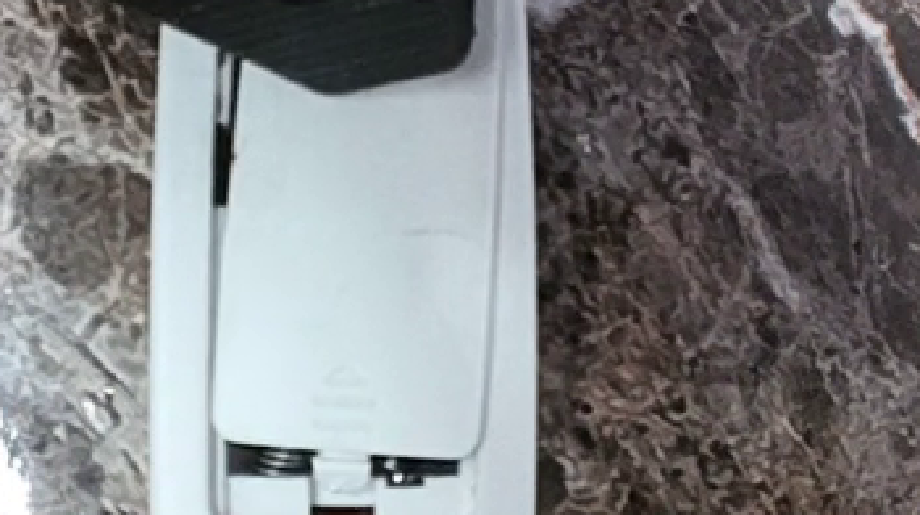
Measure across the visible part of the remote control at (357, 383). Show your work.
Actual span ≈ 3.5 cm
Edge pixels: (151, 383), (534, 383)
Apparent span = 534 - 151 = 383 px
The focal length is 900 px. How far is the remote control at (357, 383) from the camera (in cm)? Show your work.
Depth = focal length × actual span / apparent span = 900 × 3.5 / 383 = 8.2 cm
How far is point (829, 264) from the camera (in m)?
0.102
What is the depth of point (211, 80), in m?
0.082
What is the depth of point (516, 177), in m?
0.081
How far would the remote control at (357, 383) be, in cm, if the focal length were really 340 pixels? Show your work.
Depth = focal length × actual span / apparent span = 340 × 3.5 / 383 = 3.1 cm
